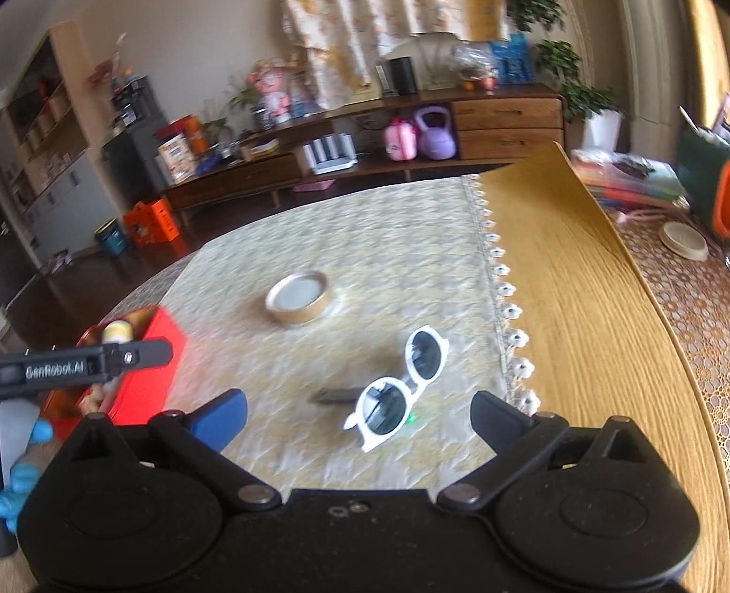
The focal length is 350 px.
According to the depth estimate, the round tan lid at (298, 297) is 0.399 m from the camera.
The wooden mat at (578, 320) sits 0.292 m from the camera.
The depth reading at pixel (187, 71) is 1.809 m.
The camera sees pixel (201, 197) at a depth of 2.098 m.
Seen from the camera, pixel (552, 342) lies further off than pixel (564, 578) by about 0.253 m.
